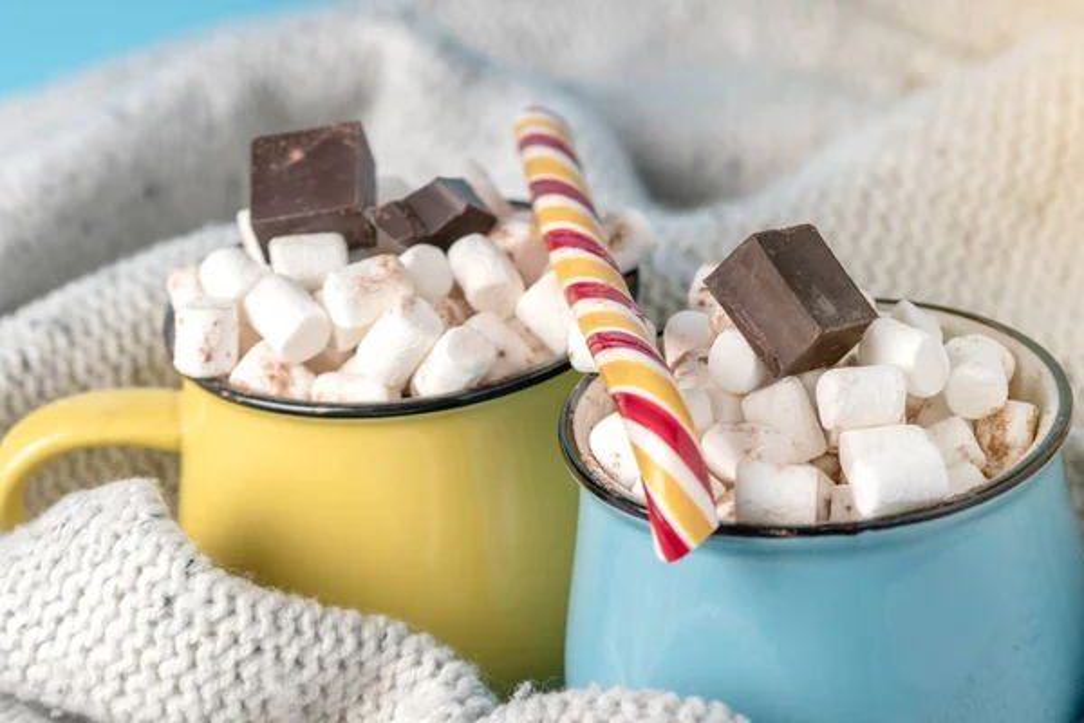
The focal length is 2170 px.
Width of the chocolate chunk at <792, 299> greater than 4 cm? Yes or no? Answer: No.
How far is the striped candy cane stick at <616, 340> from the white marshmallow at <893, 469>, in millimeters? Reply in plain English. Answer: Going straight from the striped candy cane stick at <616, 340> to the white marshmallow at <893, 469> covers 56 mm.
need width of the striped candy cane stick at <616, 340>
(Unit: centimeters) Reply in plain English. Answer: The real width of the striped candy cane stick at <616, 340> is roughly 1.0 cm.
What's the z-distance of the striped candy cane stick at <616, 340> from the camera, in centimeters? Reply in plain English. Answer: Seen from the camera, the striped candy cane stick at <616, 340> lies at a depth of 36.9 cm.
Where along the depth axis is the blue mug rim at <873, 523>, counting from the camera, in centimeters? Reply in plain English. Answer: The estimated depth of the blue mug rim at <873, 523> from the camera is 33.3 cm.
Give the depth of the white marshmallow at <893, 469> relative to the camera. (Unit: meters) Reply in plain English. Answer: Measured from the camera, the white marshmallow at <893, 469> is 0.337 m away.
